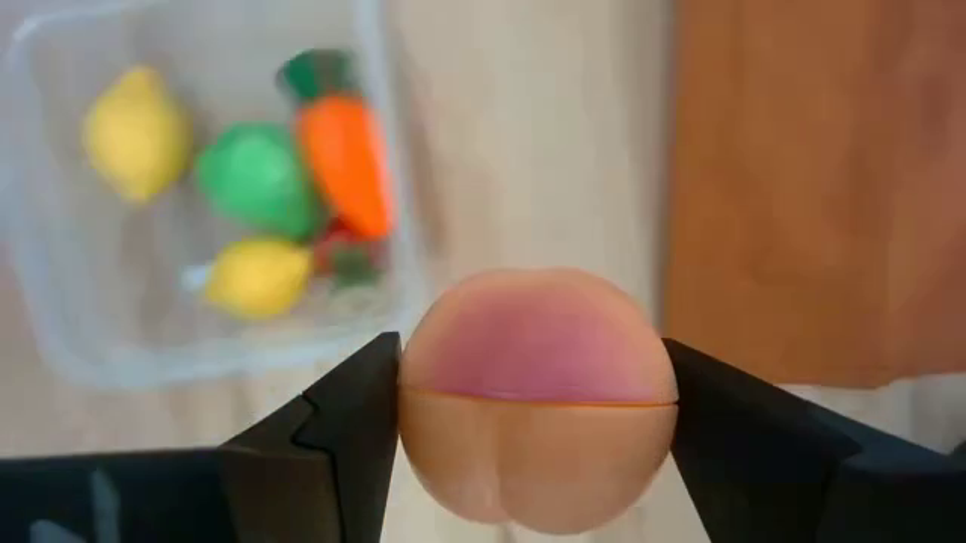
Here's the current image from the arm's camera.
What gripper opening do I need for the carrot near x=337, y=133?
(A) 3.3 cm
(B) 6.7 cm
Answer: (A) 3.3 cm
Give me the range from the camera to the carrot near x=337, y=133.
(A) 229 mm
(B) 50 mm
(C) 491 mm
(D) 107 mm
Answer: (A) 229 mm
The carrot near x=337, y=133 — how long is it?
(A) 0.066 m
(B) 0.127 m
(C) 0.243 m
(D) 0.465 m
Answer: (A) 0.066 m
